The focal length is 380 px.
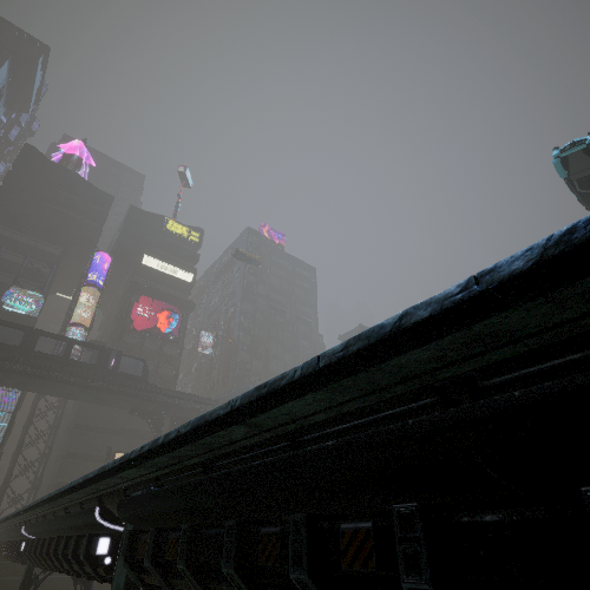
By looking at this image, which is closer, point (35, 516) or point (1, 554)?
point (35, 516)

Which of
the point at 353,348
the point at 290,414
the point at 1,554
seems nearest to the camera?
the point at 353,348

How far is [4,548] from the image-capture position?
21.9m

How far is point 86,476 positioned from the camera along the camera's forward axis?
7.22 metres

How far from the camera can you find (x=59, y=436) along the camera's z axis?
4735 centimetres

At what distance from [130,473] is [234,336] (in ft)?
173

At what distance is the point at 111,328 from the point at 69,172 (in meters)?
22.8

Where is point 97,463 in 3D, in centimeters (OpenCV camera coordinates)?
(-2131, 1827, 3997)

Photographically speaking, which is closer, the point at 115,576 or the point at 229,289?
the point at 115,576

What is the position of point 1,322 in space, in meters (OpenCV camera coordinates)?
(-24.74, 2.47, 32.10)

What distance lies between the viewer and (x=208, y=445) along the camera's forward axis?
16.9 ft

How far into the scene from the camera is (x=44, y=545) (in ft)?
43.8

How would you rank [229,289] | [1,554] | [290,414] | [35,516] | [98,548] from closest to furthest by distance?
[290,414] → [98,548] → [35,516] → [1,554] → [229,289]

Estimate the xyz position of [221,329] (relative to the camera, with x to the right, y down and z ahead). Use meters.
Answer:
(-12.63, 6.21, 64.66)

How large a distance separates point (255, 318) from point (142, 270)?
18.6 meters

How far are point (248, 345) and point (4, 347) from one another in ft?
107

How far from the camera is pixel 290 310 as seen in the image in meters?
70.7

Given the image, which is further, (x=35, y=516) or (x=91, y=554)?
(x=35, y=516)

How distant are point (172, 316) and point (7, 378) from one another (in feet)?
71.1

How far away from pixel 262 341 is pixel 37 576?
1844 inches

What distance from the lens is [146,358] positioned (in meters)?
49.8

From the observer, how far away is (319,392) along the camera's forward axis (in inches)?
131

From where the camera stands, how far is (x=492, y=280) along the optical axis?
1880mm
